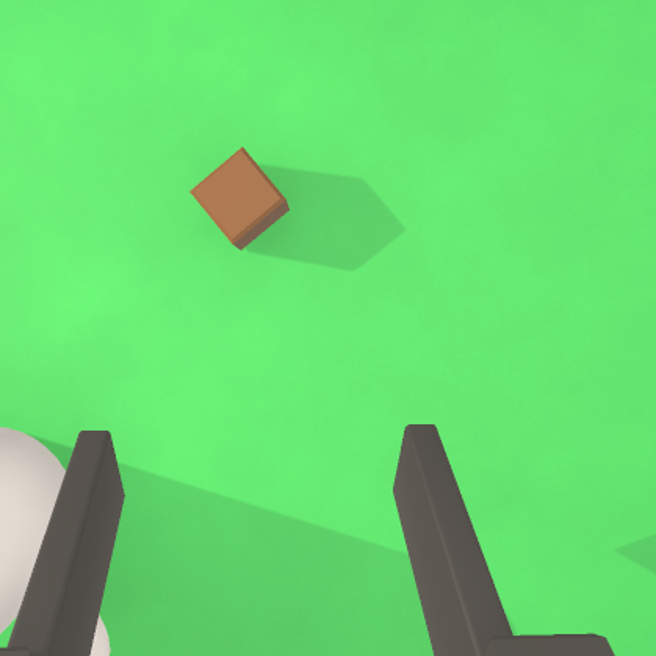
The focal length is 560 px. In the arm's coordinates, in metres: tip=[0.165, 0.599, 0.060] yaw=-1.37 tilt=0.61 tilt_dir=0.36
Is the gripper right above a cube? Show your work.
Cube: at (240, 199)
Going straight down, the gripper lands at: (281, 401)
Error right in the image ≈ -0.011 m
Error up in the image ≈ 0.072 m
Image right, in the arm's axes = (cos(yaw), sin(yaw)) = (cos(-1.37), sin(-1.37)) = (0.199, -0.980)
Image up, in the arm's axes = (-sin(yaw), cos(yaw)) = (0.980, 0.199)
Move = error right × image right + error up × image up = -0.011 × (0.199, -0.980) + 0.072 × (0.980, 0.199) = (0.068, 0.025) m
Target = tip + move = (0.165, 0.599) + (0.068, 0.025) = (0.233, 0.624) m
Length of the move = √(0.068² + 0.025²) = 0.072 m
Lined up (within 0.02 m)? 0.072 ≥ 0.02, so no
